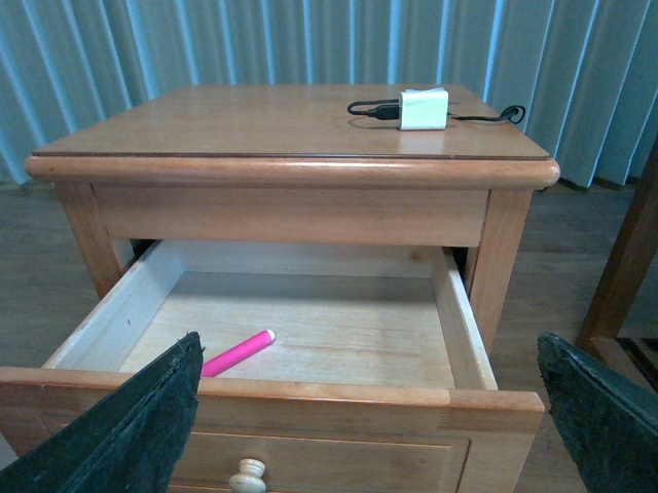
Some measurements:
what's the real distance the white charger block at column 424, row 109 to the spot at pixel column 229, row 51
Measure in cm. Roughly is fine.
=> I'd say 109 cm.
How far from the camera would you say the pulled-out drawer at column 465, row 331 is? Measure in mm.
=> About 352 mm from the camera.
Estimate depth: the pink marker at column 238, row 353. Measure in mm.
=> The depth is 410 mm.
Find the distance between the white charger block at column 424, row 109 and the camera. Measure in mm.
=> The white charger block at column 424, row 109 sits about 404 mm away.
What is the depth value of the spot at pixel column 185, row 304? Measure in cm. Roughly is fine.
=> About 48 cm from the camera.
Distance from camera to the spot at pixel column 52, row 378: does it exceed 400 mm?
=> no
